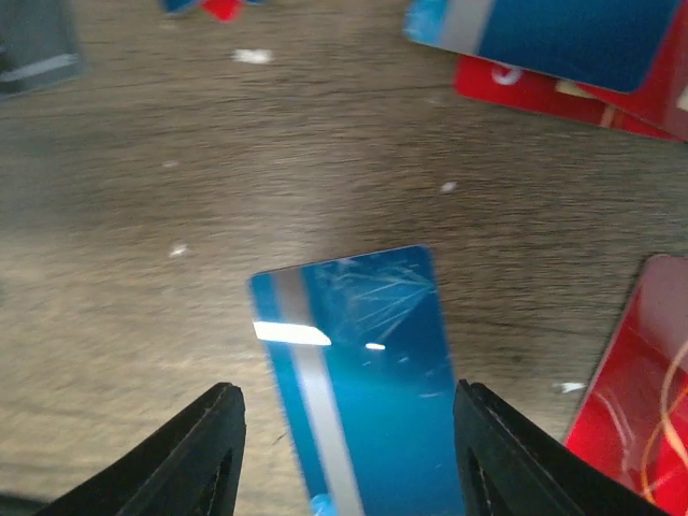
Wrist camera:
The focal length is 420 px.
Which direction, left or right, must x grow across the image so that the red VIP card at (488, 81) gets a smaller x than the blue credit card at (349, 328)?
left

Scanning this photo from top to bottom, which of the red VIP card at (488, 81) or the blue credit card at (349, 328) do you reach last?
the blue credit card

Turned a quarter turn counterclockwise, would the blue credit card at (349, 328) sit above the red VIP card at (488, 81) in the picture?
no

